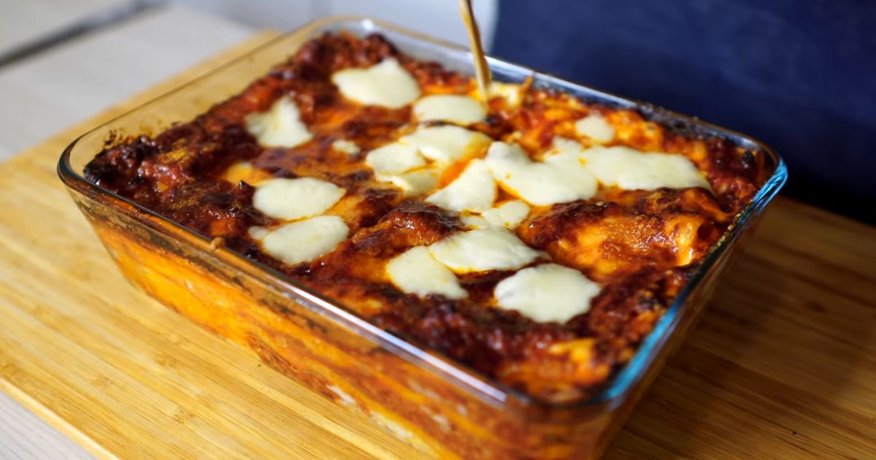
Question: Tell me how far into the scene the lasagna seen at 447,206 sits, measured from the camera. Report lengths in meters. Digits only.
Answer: 0.567

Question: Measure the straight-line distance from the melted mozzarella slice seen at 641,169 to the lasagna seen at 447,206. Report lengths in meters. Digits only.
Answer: 0.099

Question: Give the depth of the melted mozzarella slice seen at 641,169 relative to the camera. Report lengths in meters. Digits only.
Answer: 0.581

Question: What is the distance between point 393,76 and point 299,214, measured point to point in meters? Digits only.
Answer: 0.152

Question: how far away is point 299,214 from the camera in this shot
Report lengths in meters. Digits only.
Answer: 0.559

